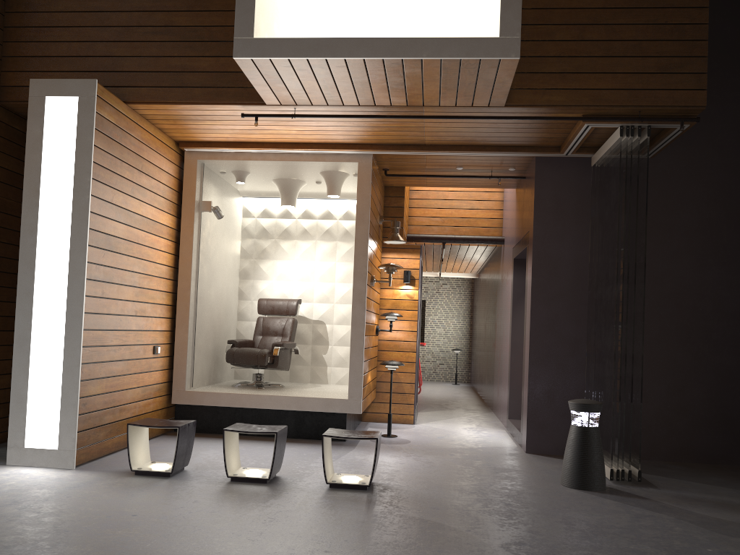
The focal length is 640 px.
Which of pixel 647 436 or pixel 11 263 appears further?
pixel 647 436

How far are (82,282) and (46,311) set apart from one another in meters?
0.37

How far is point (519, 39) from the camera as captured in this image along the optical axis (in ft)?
14.2

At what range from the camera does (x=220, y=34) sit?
18.1 feet

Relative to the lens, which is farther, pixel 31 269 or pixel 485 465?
pixel 485 465

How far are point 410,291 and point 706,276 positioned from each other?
340 centimetres

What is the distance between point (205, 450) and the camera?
19.5ft

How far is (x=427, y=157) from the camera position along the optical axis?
6867 mm

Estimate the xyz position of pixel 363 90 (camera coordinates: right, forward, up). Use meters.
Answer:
(-0.05, 5.05, 1.73)

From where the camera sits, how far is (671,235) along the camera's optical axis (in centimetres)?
646

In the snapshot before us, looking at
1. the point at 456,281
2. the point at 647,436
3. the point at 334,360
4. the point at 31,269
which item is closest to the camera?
the point at 31,269

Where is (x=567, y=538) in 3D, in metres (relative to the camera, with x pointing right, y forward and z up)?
(1.17, 3.78, -1.35)

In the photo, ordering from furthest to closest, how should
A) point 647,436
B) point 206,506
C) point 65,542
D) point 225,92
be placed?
point 647,436 → point 225,92 → point 206,506 → point 65,542

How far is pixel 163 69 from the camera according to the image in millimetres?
5557

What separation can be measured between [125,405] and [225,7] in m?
3.62

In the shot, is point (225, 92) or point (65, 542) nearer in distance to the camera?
point (65, 542)

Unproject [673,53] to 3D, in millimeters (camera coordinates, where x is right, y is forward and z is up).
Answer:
(2445, 5149, 2063)

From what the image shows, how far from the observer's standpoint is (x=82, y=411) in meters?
5.07

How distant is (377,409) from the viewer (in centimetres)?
825

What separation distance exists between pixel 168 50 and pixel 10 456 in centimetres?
361

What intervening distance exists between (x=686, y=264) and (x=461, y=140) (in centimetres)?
259

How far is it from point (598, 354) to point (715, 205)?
82.5 inches

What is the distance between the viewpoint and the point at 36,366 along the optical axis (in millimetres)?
5053
